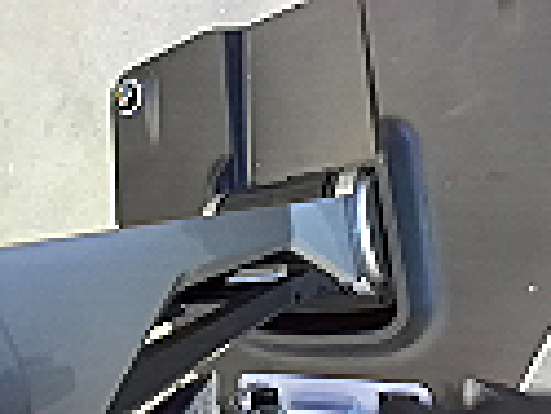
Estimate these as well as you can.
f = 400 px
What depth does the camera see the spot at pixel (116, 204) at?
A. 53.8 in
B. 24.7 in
B.

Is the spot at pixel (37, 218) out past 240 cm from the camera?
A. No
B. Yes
A.

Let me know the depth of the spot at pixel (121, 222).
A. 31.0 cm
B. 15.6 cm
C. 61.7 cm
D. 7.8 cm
C.

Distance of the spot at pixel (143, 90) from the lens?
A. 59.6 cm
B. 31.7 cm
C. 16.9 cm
A.

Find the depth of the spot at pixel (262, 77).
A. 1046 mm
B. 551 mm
B.

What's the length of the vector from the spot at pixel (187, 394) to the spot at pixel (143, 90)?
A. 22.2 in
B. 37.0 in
A.

